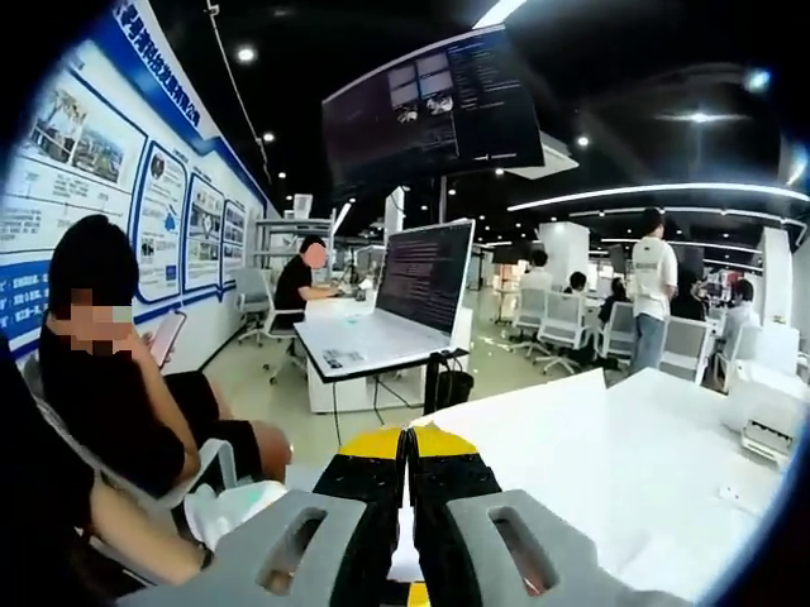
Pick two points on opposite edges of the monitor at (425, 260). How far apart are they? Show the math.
True size ≈ 21.9 cm
Edge pixels: (414, 321), (432, 227)
Size in the image = √((432 - 414)² + (321 - 227)²) = 96 px
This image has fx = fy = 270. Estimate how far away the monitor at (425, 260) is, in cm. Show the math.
Depth = focal length · true size / size in the image = 270 · 21.9 / 96 = 61.6 cm
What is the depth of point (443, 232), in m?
0.553
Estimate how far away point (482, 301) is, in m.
5.002
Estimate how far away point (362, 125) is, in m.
0.581
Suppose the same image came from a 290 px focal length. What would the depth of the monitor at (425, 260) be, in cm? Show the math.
Depth = focal length · true size / size in the image = 290 · 21.9 / 96 = 66.2 cm
